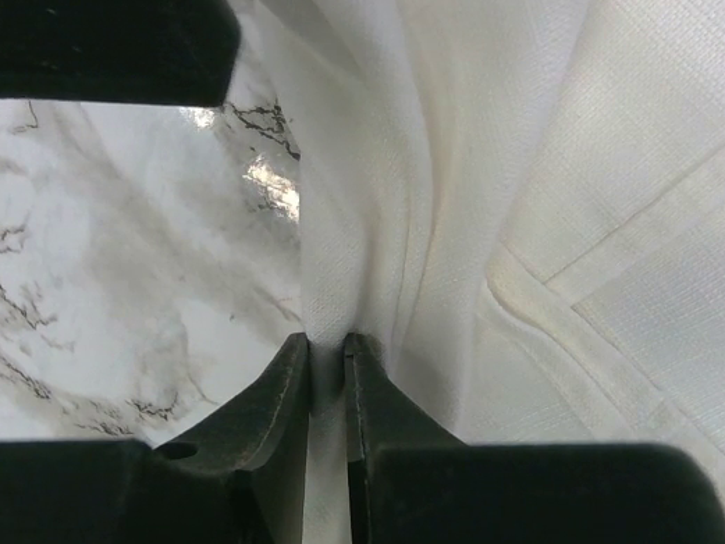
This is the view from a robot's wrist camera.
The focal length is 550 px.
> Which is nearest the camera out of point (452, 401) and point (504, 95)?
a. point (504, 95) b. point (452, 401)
a
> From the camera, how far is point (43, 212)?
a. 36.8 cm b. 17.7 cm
b
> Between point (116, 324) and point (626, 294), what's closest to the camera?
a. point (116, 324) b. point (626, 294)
b
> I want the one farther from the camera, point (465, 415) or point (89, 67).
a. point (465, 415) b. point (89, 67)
a
